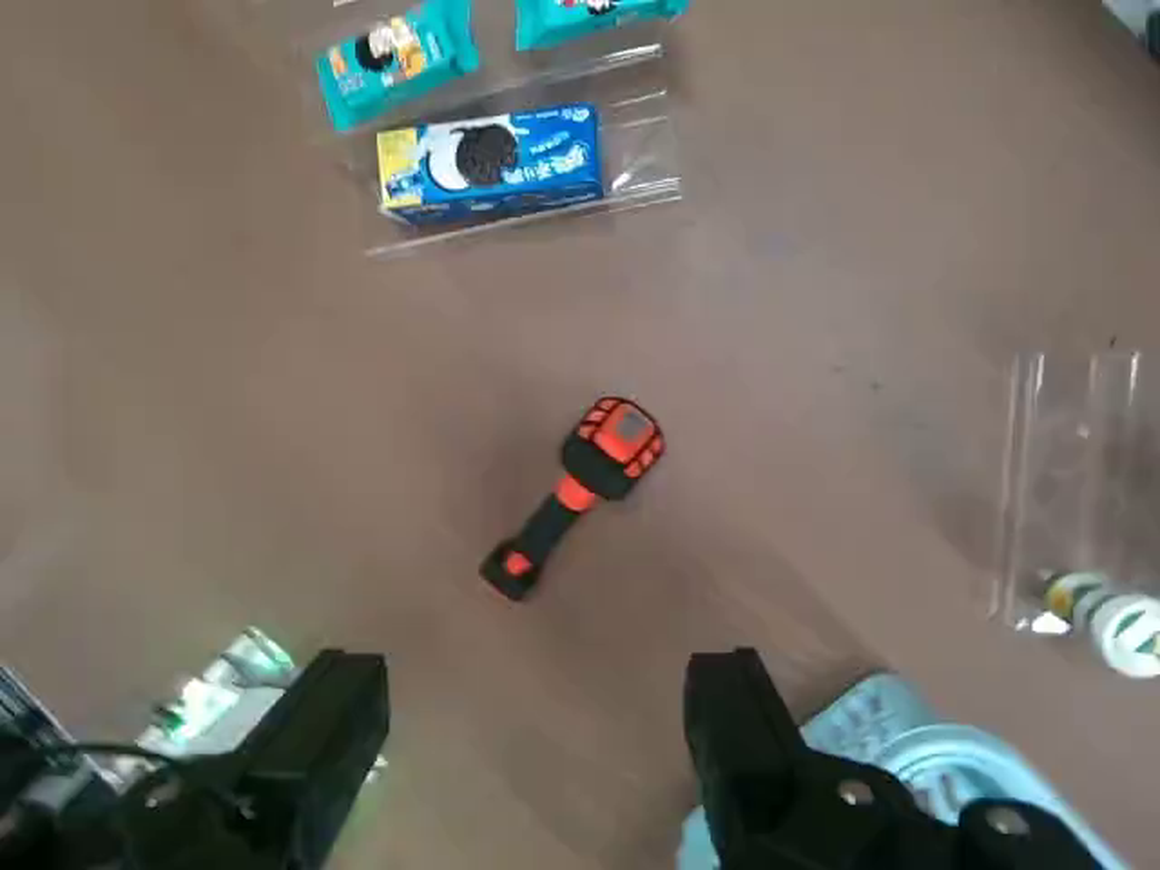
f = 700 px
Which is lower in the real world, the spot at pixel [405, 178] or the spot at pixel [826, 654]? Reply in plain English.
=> It's the spot at pixel [826, 654].
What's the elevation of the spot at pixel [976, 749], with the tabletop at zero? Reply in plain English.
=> Its height is 18.0 centimetres.
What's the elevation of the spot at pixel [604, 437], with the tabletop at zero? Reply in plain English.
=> It's 7.4 centimetres up.
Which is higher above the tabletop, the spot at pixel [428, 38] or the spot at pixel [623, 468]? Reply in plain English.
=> It's the spot at pixel [428, 38].
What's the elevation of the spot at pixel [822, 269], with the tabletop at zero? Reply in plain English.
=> Its height is 0.0 centimetres.
